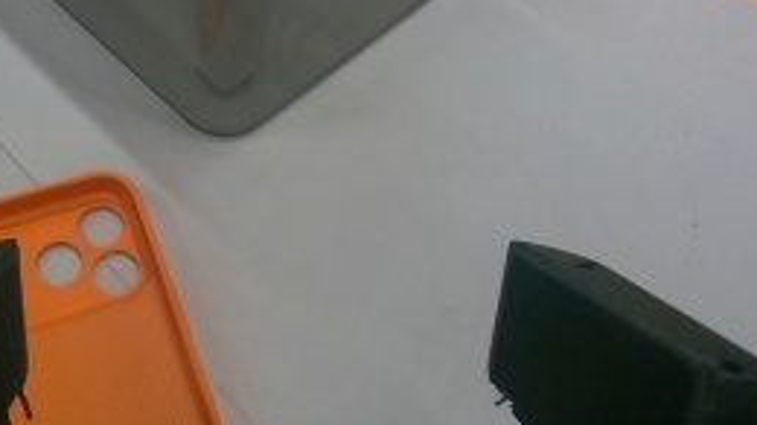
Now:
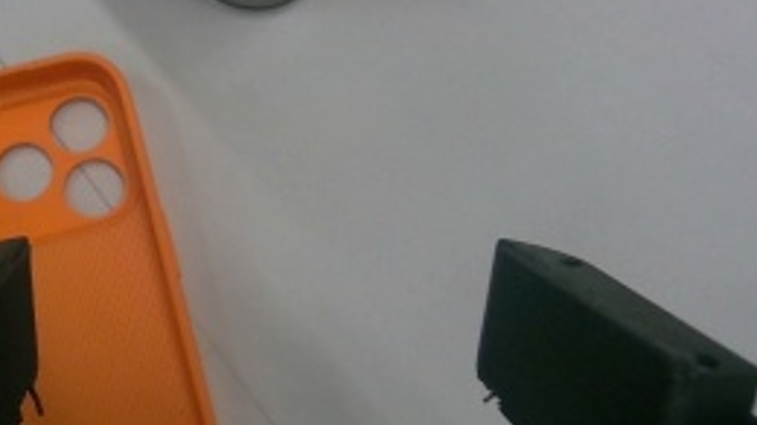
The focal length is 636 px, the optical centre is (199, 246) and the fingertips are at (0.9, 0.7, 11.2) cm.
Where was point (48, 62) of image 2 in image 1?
[76, 180]
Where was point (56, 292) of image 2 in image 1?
[90, 354]
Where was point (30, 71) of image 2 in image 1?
[62, 187]
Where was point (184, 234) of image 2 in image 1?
[190, 304]
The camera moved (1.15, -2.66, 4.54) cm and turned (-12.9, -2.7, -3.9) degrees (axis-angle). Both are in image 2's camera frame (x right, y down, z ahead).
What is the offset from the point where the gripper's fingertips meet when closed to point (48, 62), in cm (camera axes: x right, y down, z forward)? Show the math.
Same point in image 1: (76, 180)
Lens distortion: small
Without the rotation = (76, 180) rotated by (12.9, 2.7, 3.9) degrees = (111, 23)
Disparity in x = 111 - 48 = 63 px
Pixels from centre = 111 - 199 = -88 px
Depth = (focal length × move right - pixels from centre × move ahead) / disparity = (636 × 1.15 - (-88) × 4.54) / 63 = (731.4 - (-399.52)) / 63 = 1130.92 / 63 = 18.0 cm
Right of the camera = (x - centre x) × depth / focal length = (48 - 199) × 18.0 / 636 = -4.3 cm
Down from the camera = (y - centre y) × depth / focal length = (62 - 246) × 18.0 / 636 = -5.2 cm
From the fingertips = (right, down, depth) - fingertips = (-4.3, -5.2, 18.0) - (0.9, 0.7, 11.2) = (-5.2, -5.9, 6.8) cm
Is that point where the fingertips would close? no
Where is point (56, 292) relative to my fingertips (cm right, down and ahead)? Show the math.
Same point in image 1: (90, 354)
Lens distortion: small
Without the rotation = (90, 354) rotated by (12.9, 2.7, 3.9) degrees = (120, 203)
Disparity in y = 203 - 292 = -89 px
Pixels from centre = 203 - 246 = -43 px
Depth = (focal length × move down - pixels from centre × move ahead) / disparity = (636 × (-2.66) - (-43) × 4.54) / (-89) = (-1691.76 - (-195.22)) / (-89) = -1496.54 / (-89) = 16.8 cm
Right of the camera = (x - centre x) × depth / focal length = (56 - 199) × 16.8 / 636 = -3.8 cm
Down from the camera = (y - centre y) × depth / focal length = (292 - 246) × 16.8 / 636 = 1.2 cm
From the fingertips = (right, down, depth) - fingertips = (-3.8, 1.2, 16.8) - (0.9, 0.7, 11.2) = (-4.7, 0.5, 5.6) cm
Is that point where the fingertips would close? no
